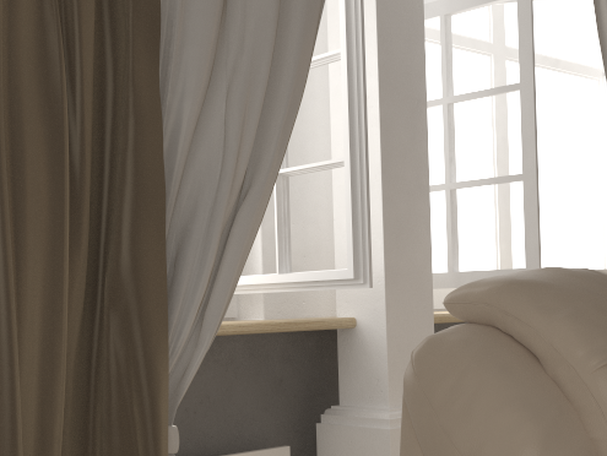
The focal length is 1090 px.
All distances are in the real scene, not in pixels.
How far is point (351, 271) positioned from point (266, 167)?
19.4 inches

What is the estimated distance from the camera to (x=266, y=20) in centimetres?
230

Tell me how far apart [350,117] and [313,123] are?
0.68 m

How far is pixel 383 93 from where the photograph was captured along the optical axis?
3.07 m

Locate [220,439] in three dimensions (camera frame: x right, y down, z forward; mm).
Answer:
(-234, 595, 3061)

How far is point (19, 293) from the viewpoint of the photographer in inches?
71.9

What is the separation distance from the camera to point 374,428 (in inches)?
117

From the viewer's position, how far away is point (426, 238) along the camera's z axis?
315 cm

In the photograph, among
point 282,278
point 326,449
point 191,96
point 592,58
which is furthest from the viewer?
point 592,58

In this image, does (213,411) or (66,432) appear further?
(213,411)

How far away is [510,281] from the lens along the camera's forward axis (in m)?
1.95

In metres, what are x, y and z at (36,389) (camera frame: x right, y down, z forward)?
(-0.45, 0.27, 1.86)

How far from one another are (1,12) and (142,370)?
0.65m

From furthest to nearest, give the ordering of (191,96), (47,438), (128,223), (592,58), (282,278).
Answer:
(592,58)
(282,278)
(191,96)
(128,223)
(47,438)

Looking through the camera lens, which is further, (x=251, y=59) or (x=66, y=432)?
(x=251, y=59)

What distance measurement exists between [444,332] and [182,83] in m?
0.72

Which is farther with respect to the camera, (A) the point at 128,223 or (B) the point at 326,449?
(B) the point at 326,449

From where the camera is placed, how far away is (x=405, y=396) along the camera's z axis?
198 cm

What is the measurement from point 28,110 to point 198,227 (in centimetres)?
44

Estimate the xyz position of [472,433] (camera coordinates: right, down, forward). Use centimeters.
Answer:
(28, 35, 180)

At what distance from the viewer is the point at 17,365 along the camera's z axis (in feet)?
5.85

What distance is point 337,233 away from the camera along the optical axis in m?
3.17

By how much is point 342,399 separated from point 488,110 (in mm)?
1527
